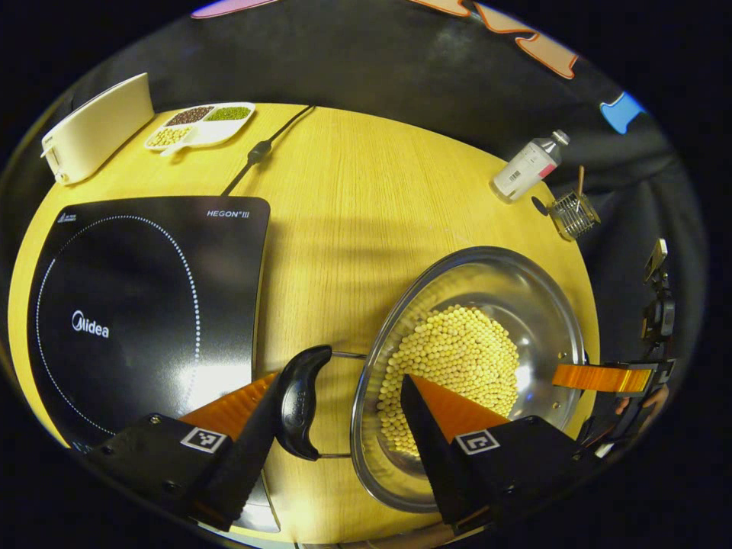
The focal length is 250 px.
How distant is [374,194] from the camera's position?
0.28m

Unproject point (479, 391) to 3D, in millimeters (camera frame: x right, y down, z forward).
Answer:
(117, 132, 200)

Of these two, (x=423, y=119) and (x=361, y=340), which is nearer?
(x=361, y=340)

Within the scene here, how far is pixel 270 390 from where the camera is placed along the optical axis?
0.11 m

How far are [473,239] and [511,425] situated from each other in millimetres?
278

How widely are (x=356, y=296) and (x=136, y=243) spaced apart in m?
0.20

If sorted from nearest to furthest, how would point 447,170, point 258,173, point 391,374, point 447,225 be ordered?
point 391,374, point 258,173, point 447,225, point 447,170

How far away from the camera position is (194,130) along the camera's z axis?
0.23 m

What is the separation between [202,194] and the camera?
8.21 inches

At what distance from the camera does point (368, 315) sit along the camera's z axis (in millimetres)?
214

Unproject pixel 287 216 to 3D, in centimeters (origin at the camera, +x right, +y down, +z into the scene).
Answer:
(-7.7, -6.6, 22.9)

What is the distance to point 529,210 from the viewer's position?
0.41 metres

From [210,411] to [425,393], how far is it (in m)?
0.11

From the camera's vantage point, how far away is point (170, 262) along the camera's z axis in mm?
132

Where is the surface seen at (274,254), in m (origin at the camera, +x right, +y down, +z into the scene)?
(-0.083, -0.021, 0.209)

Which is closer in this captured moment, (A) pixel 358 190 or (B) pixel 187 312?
(B) pixel 187 312

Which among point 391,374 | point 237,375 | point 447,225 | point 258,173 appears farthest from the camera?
point 447,225

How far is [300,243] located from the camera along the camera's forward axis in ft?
0.73

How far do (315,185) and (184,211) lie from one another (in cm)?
14.9

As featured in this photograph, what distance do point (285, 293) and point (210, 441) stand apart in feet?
0.51

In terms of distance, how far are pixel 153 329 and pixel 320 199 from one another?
21.3cm

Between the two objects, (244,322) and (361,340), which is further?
(361,340)

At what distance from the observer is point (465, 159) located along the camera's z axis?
0.40 meters
